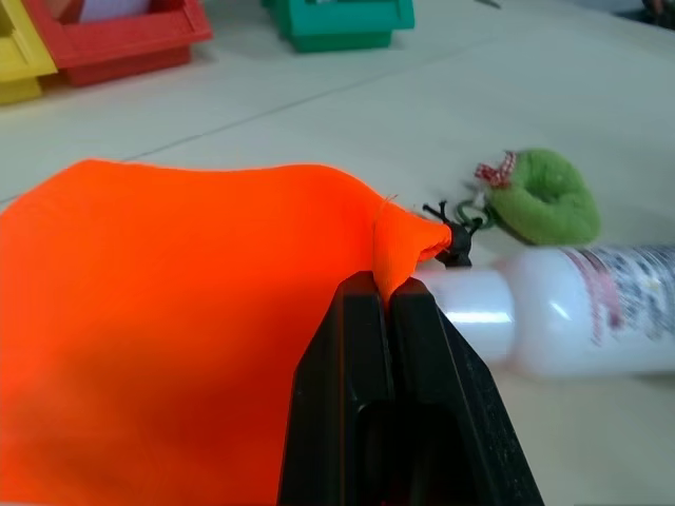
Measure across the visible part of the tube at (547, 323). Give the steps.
Real size ~ 4.3 cm
Endpoints: (545, 248), (549, 376)
Size in pixels = sqrt((549 - 545)**2 + (376 - 248)**2) = 128 px
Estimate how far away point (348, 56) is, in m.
0.394
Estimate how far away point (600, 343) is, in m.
0.128
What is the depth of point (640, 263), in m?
0.137
